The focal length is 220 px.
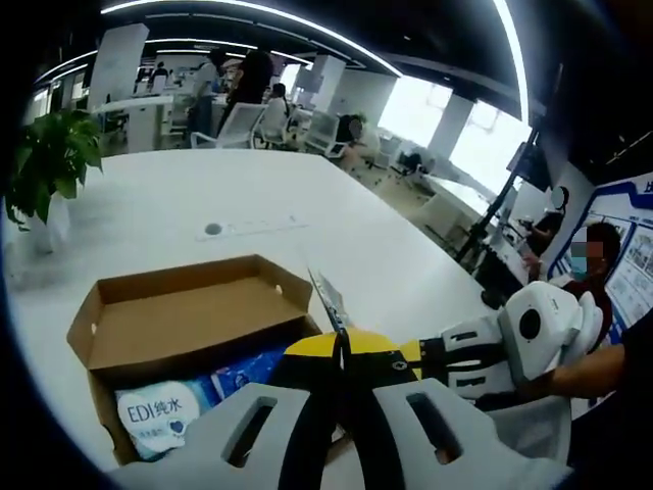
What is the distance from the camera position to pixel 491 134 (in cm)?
330.1

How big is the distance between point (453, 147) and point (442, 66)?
1.888 m

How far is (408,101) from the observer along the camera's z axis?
4.344m

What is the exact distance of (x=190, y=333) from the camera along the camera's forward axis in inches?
7.22

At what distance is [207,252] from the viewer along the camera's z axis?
0.368 meters

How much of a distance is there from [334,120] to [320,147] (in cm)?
42.9

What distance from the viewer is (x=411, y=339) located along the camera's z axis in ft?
1.212

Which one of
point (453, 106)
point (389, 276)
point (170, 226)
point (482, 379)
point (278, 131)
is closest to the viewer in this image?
point (482, 379)

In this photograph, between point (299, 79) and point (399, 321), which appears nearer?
point (399, 321)

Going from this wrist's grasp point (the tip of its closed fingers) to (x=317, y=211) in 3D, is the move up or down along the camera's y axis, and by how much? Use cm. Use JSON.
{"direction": "up", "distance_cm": 12.4}

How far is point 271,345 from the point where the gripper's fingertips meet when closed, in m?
0.159

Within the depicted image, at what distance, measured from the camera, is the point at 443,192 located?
193.5 centimetres

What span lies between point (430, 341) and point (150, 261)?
1.465 ft

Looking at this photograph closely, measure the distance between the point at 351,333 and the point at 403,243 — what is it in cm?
60.2

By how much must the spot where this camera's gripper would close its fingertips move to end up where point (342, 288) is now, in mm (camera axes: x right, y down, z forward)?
(16, 53, 301)

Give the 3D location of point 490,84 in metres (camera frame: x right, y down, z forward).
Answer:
(3.114, -3.068, 2.658)

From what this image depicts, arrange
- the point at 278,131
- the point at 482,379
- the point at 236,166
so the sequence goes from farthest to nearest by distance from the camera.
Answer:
the point at 278,131 > the point at 236,166 > the point at 482,379

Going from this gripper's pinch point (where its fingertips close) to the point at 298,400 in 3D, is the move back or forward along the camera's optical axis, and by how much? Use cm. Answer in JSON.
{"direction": "back", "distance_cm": 7.4}

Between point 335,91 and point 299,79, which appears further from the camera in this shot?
point 335,91

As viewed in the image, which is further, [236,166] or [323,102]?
[323,102]

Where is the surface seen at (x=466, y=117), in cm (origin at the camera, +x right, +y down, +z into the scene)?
(286.2, -259.0, 355.4)

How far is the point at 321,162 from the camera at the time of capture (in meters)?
1.064

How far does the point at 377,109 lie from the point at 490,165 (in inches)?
124.85

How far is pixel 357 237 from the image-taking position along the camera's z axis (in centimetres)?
60.1

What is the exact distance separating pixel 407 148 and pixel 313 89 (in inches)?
93.66

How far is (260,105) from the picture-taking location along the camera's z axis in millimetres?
1502

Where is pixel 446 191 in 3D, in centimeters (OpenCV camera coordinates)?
(109.6, -44.7, 191.2)
